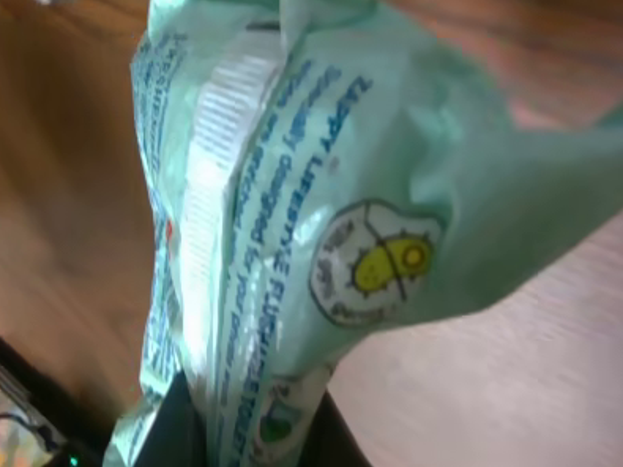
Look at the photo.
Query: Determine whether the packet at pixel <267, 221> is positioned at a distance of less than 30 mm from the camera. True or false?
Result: false
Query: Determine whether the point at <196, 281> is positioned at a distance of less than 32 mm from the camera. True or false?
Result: false
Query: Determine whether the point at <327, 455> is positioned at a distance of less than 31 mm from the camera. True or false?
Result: false
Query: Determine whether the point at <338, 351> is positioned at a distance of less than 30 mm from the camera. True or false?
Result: false
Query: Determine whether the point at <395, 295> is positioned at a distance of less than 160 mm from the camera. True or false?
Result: true
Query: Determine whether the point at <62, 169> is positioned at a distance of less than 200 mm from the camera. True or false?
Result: false
